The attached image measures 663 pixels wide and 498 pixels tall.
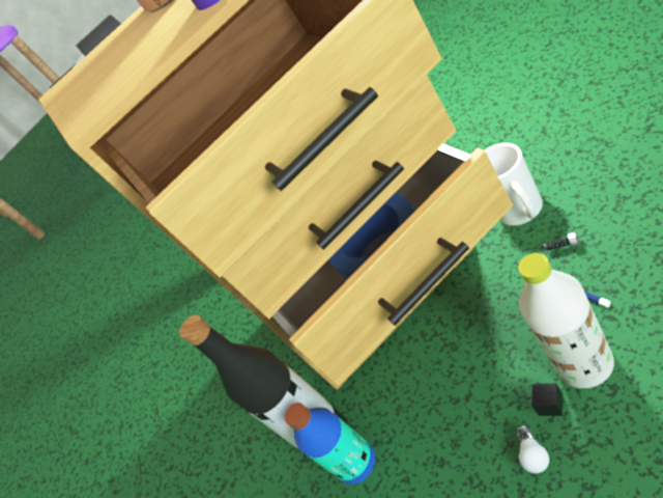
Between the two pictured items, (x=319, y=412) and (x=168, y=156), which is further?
(x=319, y=412)

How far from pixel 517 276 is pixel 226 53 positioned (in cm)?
50.3

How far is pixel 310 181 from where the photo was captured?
52.7 cm

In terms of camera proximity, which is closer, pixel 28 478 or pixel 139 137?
pixel 139 137

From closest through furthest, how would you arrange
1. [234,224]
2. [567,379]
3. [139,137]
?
[234,224]
[139,137]
[567,379]

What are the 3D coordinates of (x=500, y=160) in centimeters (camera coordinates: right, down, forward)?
(25.7, -13.5, 94.1)

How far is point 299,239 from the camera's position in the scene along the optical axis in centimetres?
59.5

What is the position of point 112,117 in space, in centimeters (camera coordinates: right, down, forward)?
(-21.8, -13.1, 61.7)

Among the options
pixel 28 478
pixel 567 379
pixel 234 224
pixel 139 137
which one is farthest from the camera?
pixel 28 478

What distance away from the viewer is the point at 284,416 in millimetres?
786

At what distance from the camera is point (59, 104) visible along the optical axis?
727 mm

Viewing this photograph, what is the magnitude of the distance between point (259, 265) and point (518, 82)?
780 mm

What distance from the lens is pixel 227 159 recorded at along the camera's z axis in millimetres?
481

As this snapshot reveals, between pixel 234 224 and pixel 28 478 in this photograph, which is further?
pixel 28 478

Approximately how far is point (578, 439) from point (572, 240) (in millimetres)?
276

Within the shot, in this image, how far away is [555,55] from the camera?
1.148m

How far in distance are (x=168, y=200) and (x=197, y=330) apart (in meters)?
0.262

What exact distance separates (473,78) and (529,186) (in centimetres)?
41.2

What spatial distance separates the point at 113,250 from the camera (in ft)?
5.232

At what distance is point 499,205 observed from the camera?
668mm

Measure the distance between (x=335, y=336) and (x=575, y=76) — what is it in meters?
0.740

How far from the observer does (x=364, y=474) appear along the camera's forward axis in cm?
81.3

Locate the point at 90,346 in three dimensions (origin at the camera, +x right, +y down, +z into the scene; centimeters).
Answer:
(-53.3, 21.4, 137.1)
